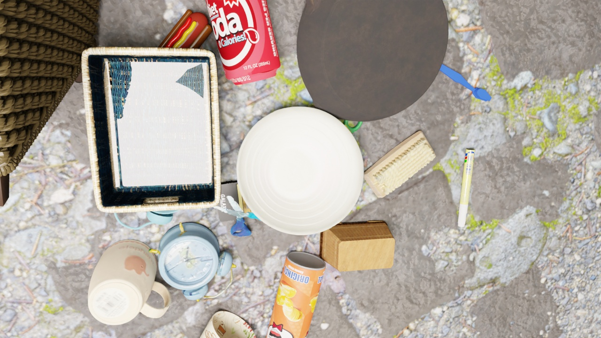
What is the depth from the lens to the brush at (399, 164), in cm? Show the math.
Edges: (370, 188), (428, 141)
Real size across the line of sight ≈ 11.5 cm
Size in the image = √((428 − 370)² + (188 − 141)²) = 75 px
Focal length ≈ 430 px
Depth = focal length × real size ÷ size in the image = 430 × 11.5 ÷ 75 = 65.9 cm
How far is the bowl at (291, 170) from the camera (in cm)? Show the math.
Edges: (299, 106), (299, 235)
Real size across the line of sight ≈ 18.2 cm
Size in the image = 235 − 106 = 129 px
Depth = focal length × real size ÷ size in the image = 430 × 18.2 ÷ 129 = 60.7 cm
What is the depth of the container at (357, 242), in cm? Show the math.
Edges: (319, 248), (395, 243)
Real size across the line of sight ≈ 11.8 cm
Size in the image = √((395 − 319)² + (248 − 243)²) = 76 px
Depth = focal length × real size ÷ size in the image = 430 × 11.8 ÷ 76 = 66.8 cm
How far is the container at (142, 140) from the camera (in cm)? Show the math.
Edges: (151, 47), (151, 211)
Real size across the line of sight ≈ 19.9 cm
Size in the image = 211 − 47 = 164 px
Depth = focal length × real size ÷ size in the image = 430 × 19.9 ÷ 164 = 52.2 cm
